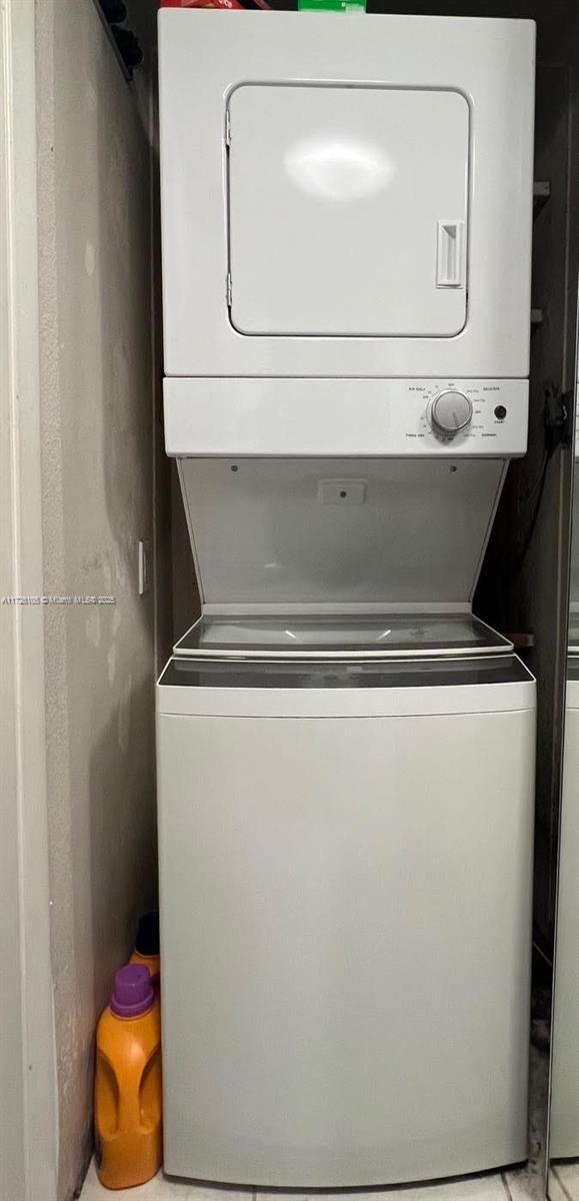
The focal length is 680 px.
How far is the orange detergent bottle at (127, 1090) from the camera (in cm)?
113.3
